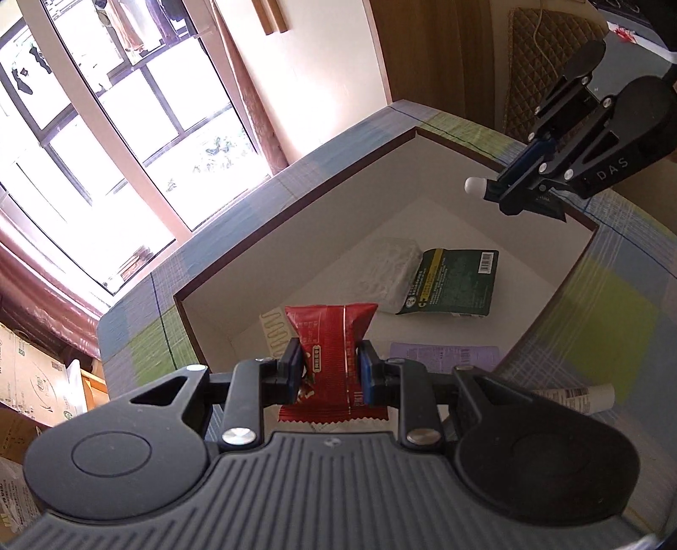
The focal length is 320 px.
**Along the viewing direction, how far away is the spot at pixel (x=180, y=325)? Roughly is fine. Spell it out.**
forty-two centimetres

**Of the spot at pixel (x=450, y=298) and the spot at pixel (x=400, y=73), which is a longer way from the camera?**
the spot at pixel (x=400, y=73)

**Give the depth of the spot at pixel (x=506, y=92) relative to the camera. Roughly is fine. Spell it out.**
eighty-one centimetres

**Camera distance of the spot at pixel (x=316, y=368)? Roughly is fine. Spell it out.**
thirteen centimetres

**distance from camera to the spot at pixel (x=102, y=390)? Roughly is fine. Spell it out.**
one hundred one centimetres

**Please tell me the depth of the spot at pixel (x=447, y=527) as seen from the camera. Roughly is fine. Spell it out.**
four centimetres

